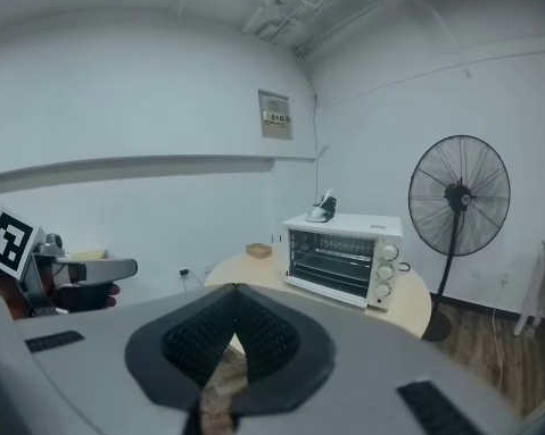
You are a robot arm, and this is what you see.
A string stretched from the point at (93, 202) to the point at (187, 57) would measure 1.56 meters.
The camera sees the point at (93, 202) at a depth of 0.92 meters.
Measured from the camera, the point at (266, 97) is 1.68 meters away.
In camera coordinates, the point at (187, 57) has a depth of 1.06 meters.
